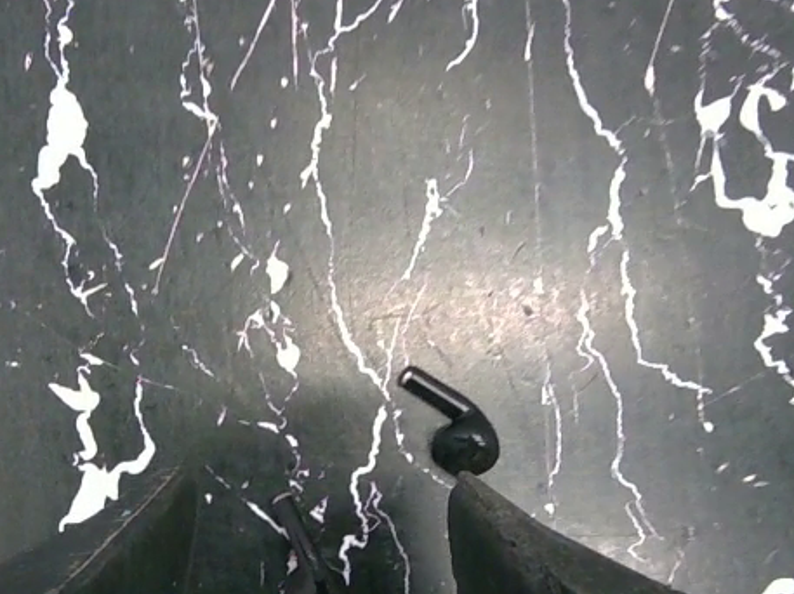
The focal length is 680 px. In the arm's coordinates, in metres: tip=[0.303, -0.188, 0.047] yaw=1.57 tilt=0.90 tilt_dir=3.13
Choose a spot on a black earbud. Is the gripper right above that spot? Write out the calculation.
Black earbud: at (466, 443)
Where the gripper would land: (319, 469)
Gap right in the image ≈ 0.037 m
Gap up in the image ≈ 0.008 m
Image right, in the arm's axes = (cos(yaw), sin(yaw)) = (cos(1.57), sin(1.57)) = (0.001, 1.000)
Image up, in the arm's axes = (-sin(yaw), cos(yaw)) = (-1.000, 0.001)
Move = gap right * image right + gap up * image up = 0.037 * (0.001, 1.000) + 0.008 * (-1.000, 0.001) = (-0.008, 0.037) m
New position = tip + move = (0.303, -0.188) + (-0.008, 0.037) = (0.295, -0.151) m
Length of the move = sqrt((-0.008)^2 + 0.037^2) = 0.038 m
Lined up (within 0.02 m)? 0.038 >= 0.02, so no
